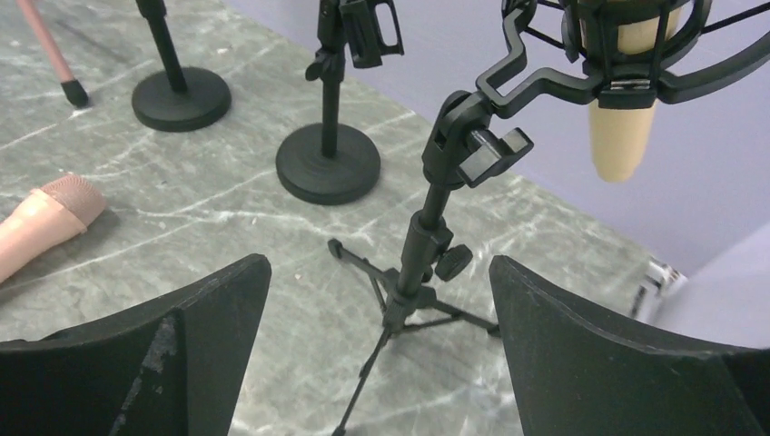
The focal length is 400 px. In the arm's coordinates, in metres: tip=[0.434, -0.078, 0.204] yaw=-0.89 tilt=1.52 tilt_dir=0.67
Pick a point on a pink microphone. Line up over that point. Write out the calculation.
Pink microphone: pixel (52, 217)
Going straight down, the gripper lands at: (348, 392)
Error right in the image ≈ -0.254 m
Error up in the image ≈ 0.117 m
Image right, in the arm's axes = (cos(yaw), sin(yaw)) = (cos(-0.89), sin(-0.89)) = (0.629, -0.777)
Image up, in the arm's axes = (-sin(yaw), cos(yaw)) = (0.777, 0.629)
Move = error right * image right + error up * image up = -0.254 * (0.629, -0.777) + 0.117 * (0.777, 0.629) = (-0.069, 0.271) m
New position = tip + move = (0.434, -0.078) + (-0.069, 0.271) = (0.365, 0.193) m
Length of the move = sqrt((-0.069)^2 + 0.271^2) = 0.280 m
Lined up before the move (within 0.02 m)? 0.280 >= 0.02, so no
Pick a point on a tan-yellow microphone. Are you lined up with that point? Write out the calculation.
Tan-yellow microphone: pixel (613, 150)
Going straight down, the gripper lands at: (348, 392)
Error right in the image ≈ 0.140 m
Error up in the image ≈ 0.098 m
Image right, in the arm's axes = (cos(yaw), sin(yaw)) = (cos(-0.89), sin(-0.89)) = (0.629, -0.777)
Image up, in the arm's axes = (-sin(yaw), cos(yaw)) = (0.777, 0.629)
Move = error right * image right + error up * image up = 0.140 * (0.629, -0.777) + 0.098 * (0.777, 0.629) = (0.164, -0.047) m
New position = tip + move = (0.434, -0.078) + (0.164, -0.047) = (0.598, -0.125) m
Length of the move = sqrt(0.164^2 + (-0.047)^2) = 0.171 m
Lined up (within 0.02 m)? 0.171 >= 0.02, so no
